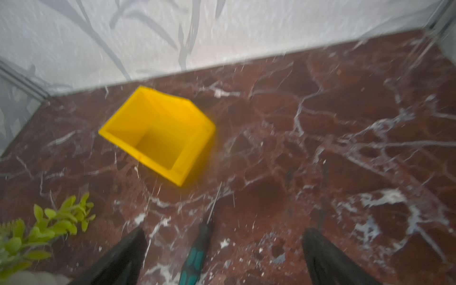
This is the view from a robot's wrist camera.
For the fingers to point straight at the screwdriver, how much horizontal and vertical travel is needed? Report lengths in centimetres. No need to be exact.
Aiming the tool tip at the screwdriver without moving forward requires 4 cm left and 15 cm down.
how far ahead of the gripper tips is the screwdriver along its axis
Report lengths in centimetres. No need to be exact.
Along the tool axis, the screwdriver sits beyond the tool tip by 5 cm.
